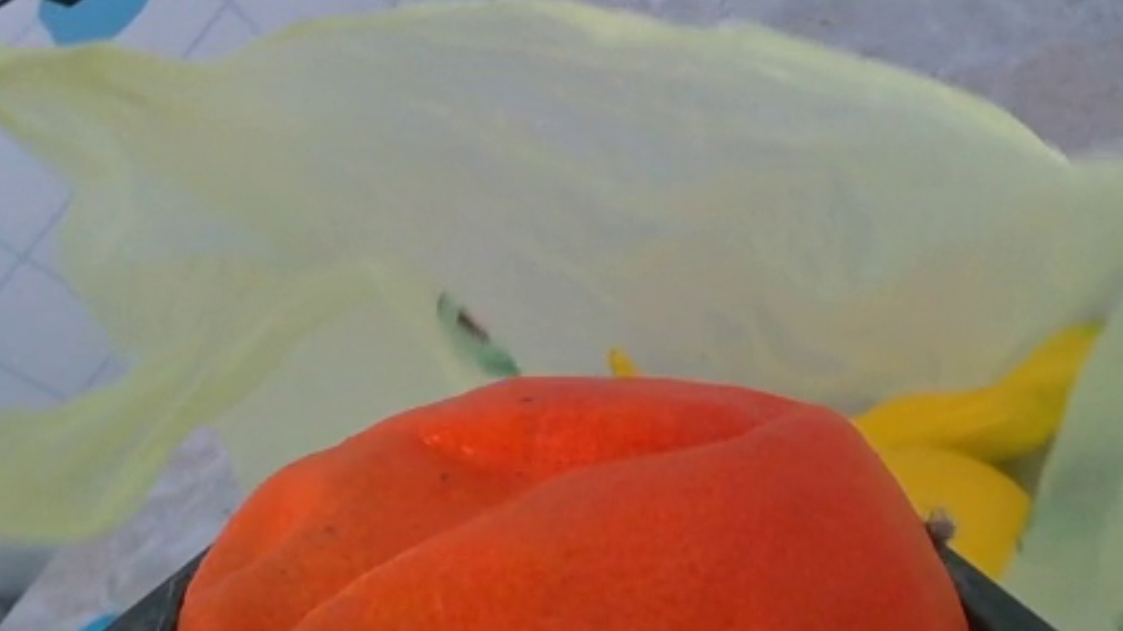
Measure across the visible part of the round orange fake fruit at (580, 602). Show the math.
Actual size ≈ 6.0 cm
Edges: (185, 602), (957, 602)
Apparent size = 957 − 185 = 772 px
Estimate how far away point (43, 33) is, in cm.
57.2
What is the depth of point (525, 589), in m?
0.069
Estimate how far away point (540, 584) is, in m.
0.070
